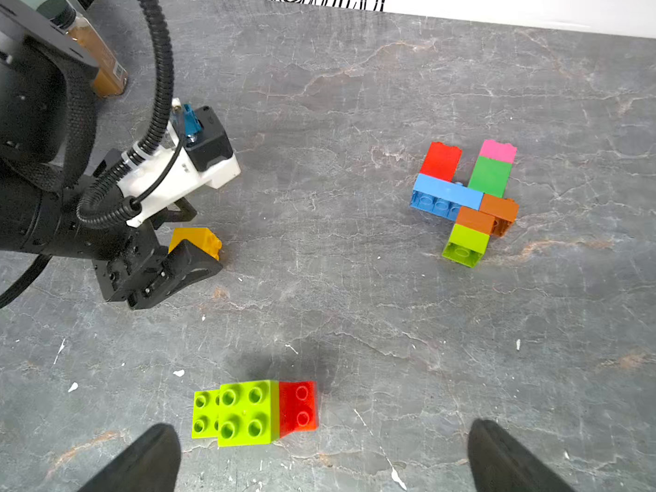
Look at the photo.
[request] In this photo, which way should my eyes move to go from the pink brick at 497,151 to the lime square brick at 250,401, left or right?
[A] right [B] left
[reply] [B]
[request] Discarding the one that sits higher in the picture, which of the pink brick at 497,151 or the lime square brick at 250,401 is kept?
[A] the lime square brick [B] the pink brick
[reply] [A]
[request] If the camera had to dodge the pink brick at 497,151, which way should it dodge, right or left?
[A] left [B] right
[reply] [A]
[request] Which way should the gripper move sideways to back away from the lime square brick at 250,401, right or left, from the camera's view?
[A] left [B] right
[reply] [B]
